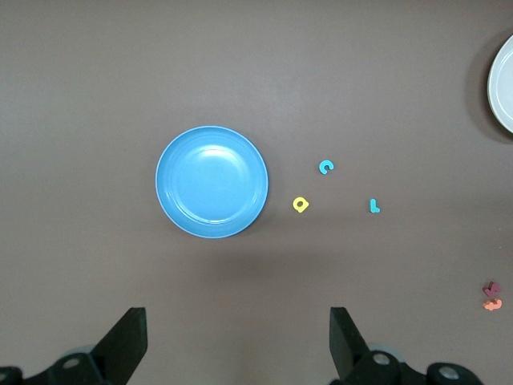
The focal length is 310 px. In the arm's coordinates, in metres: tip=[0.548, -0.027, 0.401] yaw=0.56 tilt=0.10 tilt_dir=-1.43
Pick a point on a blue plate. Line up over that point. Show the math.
Blue plate: at (211, 178)
Where the gripper would land: (262, 192)
Gap right in the image ≈ -0.091 m
Gap up in the image ≈ 0.024 m
Image right, in the arm's axes = (cos(yaw), sin(yaw)) = (cos(0.56), sin(0.56)) = (0.847, 0.531)
Image up, in the arm's axes = (-sin(yaw), cos(yaw)) = (-0.531, 0.847)
Move = gap right × image right + gap up × image up = -0.091 × (0.847, 0.531) + 0.024 × (-0.531, 0.847) = (-0.090, -0.028) m
New position = tip + move = (0.548, -0.027) + (-0.090, -0.028) = (0.458, -0.055) m
Distance to move = √((-0.090)² + (-0.028)²) = 0.094 m
Already lined up (within 0.02 m)? 0.094 ≥ 0.02, so no
